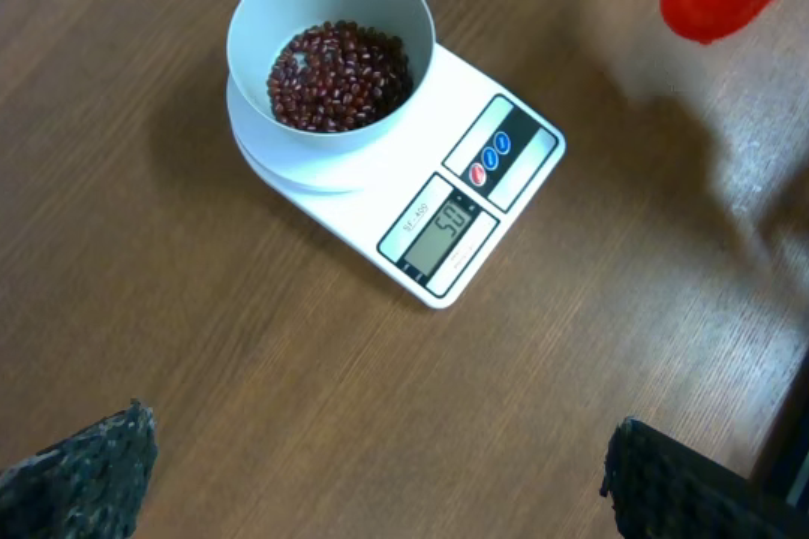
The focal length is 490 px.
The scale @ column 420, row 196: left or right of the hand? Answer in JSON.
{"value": "right"}

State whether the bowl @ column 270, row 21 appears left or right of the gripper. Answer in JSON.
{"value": "left"}

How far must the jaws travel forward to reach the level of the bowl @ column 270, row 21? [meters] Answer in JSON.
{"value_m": 0.273}

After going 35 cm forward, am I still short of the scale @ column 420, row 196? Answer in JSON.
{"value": false}

